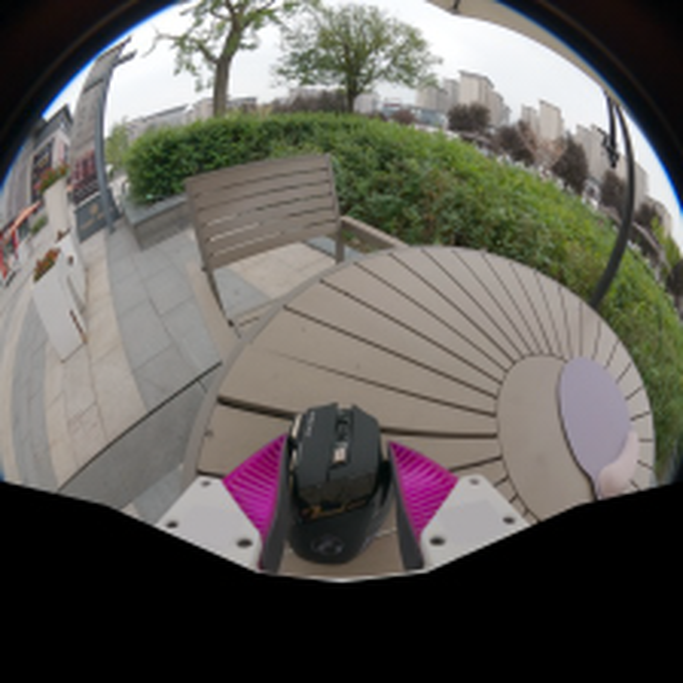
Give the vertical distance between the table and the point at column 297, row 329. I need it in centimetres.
0.0 centimetres
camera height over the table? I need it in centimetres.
21.7 centimetres
